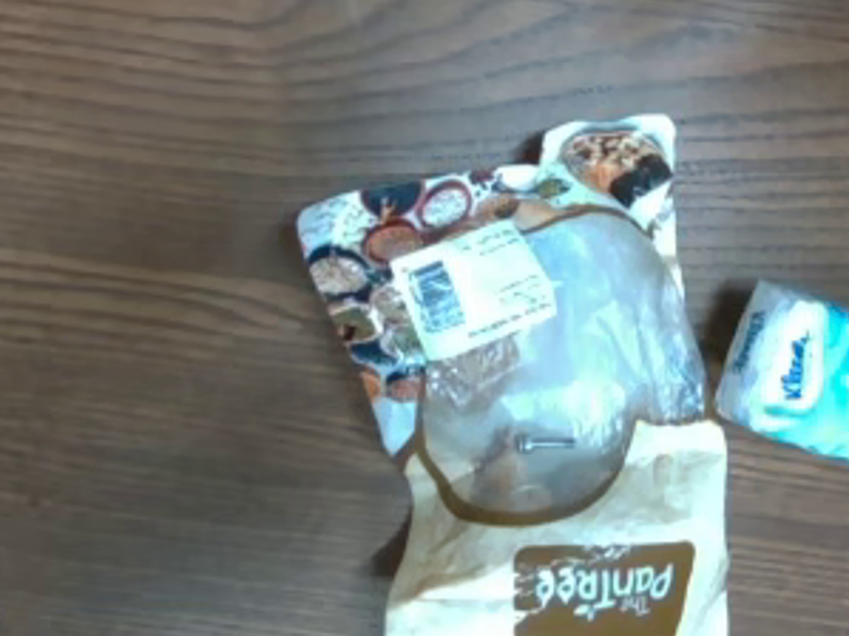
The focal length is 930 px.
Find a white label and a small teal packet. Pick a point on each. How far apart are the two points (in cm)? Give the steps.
White label: at (475, 285), depth ≈ 31.7 cm
Small teal packet: at (822, 373), depth ≈ 33.3 cm
Difference across the image ≈ 13.1 cm
Depth difference = 33.3 - 31.7 = 1.6 cm
Distance = √(difference across the image² + depth difference²) = √(13.1² + 1.6²) = 13.2 cm
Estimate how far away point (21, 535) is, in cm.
36.4
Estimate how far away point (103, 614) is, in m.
0.367
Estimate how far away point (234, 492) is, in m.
0.367
